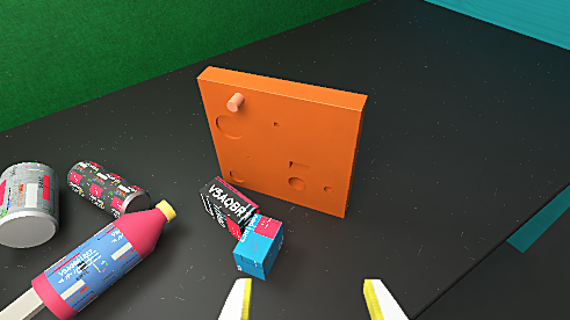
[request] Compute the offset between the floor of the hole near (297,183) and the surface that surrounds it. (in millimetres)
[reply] 17
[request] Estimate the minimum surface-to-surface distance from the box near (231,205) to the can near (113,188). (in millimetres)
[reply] 83
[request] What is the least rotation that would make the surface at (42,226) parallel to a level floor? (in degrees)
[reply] 90
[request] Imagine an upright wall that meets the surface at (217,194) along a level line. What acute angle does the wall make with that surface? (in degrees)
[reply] 90
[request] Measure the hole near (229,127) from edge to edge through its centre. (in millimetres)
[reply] 41
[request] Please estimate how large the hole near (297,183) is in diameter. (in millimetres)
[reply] 27
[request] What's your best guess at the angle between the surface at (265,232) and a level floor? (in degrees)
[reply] 0
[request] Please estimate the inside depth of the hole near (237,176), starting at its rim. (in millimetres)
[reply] 5
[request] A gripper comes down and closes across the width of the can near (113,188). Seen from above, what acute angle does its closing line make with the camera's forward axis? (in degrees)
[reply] 30
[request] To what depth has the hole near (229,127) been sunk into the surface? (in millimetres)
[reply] 5
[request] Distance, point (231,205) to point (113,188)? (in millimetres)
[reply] 181
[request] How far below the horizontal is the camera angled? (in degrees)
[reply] 46
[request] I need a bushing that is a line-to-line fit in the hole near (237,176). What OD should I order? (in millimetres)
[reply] 27
